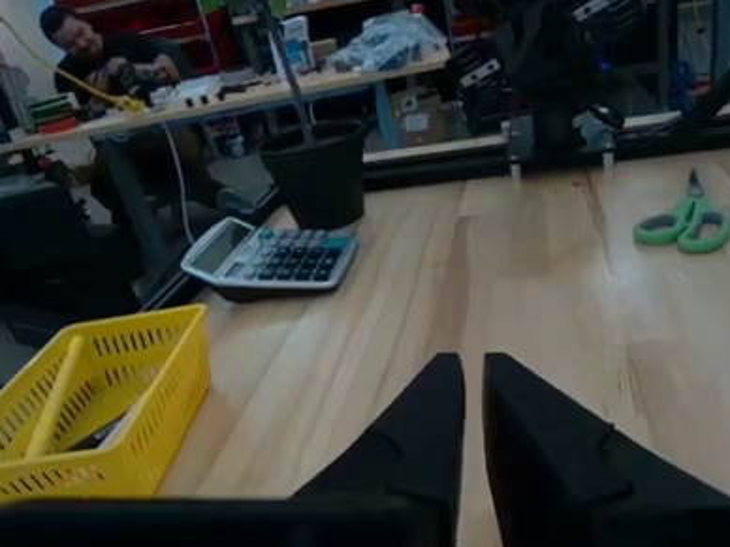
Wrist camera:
* **jaw tips to the yellow bin @ (x=155, y=341) forward along the gripper's axis:** 12.0 in.
* **the yellow bin @ (x=155, y=341) sideways correction:** Left: 8.2 in.
